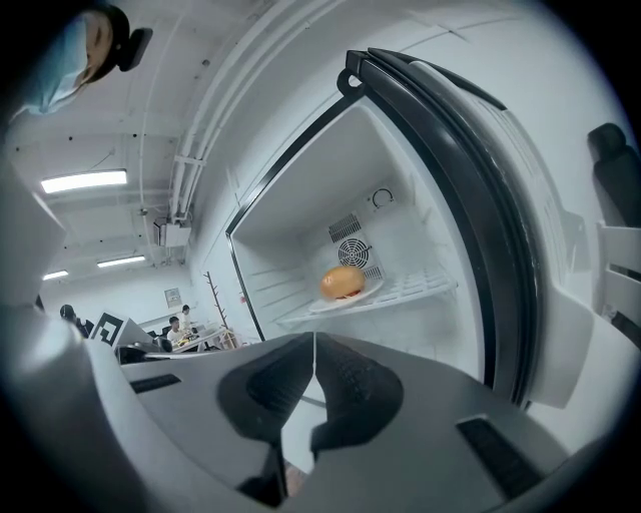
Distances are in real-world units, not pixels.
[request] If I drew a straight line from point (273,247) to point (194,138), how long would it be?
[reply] 1825 mm
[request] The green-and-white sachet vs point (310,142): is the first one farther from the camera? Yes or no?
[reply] not in view
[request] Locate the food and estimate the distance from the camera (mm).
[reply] (343,283), 272 mm
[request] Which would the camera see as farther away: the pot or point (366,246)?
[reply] not in frame
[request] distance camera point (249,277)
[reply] 339 mm
